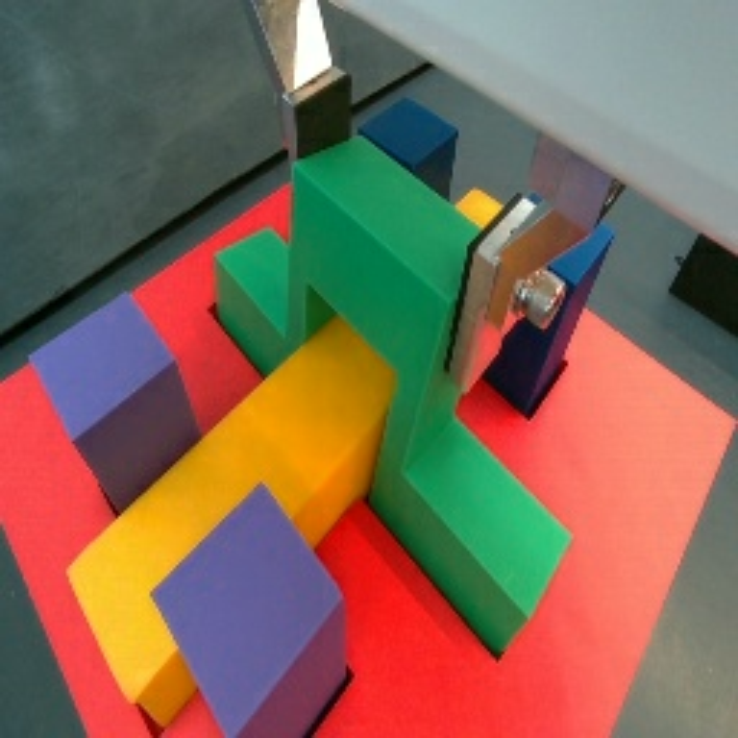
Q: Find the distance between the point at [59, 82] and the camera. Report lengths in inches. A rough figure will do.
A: Maybe 11 in.
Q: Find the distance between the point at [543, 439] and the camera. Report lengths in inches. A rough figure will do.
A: Maybe 7 in.
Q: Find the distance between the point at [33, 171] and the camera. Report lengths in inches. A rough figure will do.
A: Maybe 11 in.
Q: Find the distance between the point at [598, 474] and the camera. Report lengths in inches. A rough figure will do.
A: Maybe 7 in.
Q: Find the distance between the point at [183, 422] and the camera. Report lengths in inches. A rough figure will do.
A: Maybe 6 in.
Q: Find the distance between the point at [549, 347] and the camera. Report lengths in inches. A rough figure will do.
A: Maybe 6 in.
